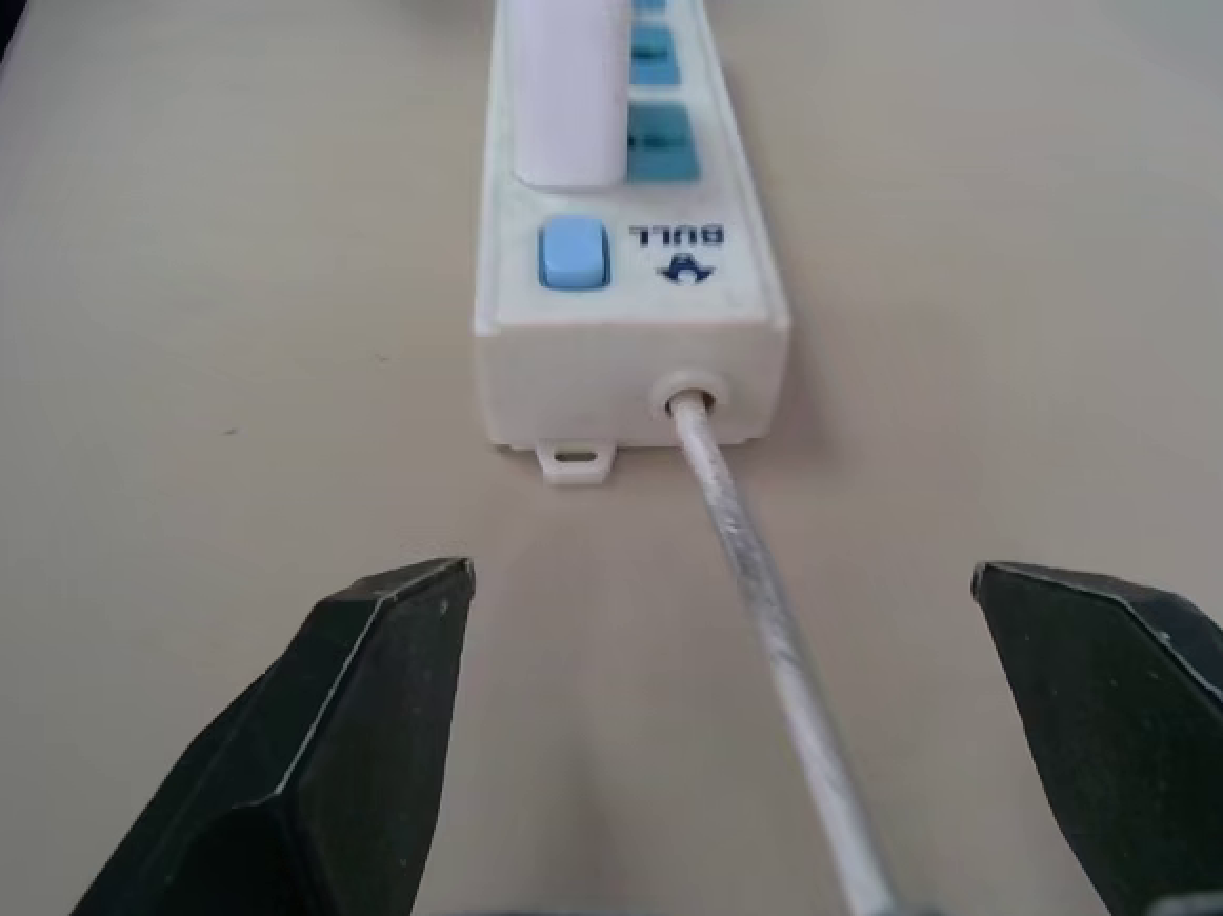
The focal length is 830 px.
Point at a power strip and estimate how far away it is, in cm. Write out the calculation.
Pixel: (630, 295)
Endpoints: (480, 242), (767, 242)
Size in pixels = 767 - 480 = 287 px
Actual size ~ 5.6 cm
Depth = focal length * actual size / size in pixels = 830 * 5.6 / 287 = 16.2 cm
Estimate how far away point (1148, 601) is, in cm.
7.4
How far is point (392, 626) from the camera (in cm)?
7.4
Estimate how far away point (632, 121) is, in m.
0.19
